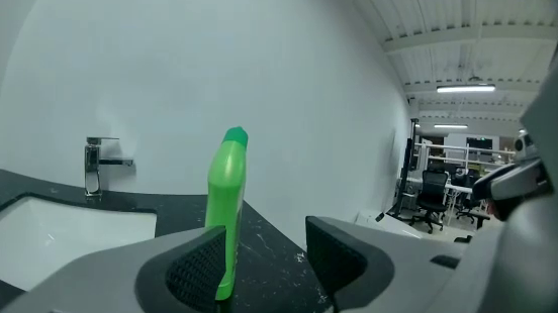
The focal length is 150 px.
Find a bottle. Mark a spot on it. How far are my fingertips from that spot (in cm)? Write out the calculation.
Where the fingertips would meet: pixel (278, 216), depth: about 11.0 cm
Bottle: pixel (225, 193), depth: about 14.8 cm
Ahead = object depth - fingertip depth = 14.8 - 11.0 = 3.8 cm
Right of the fingertips: about -5.0 cm
Down from the fingertips: about -0.6 cm
Straight-line distance = sqrt(ahead^2 + right^2 + down^2) = sqrt(3.8^2 + (-5.0)^2 + (-0.6)^2) = 6.3 cm
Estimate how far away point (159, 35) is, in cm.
38.4
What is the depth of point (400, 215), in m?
2.375
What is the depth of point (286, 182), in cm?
76.1
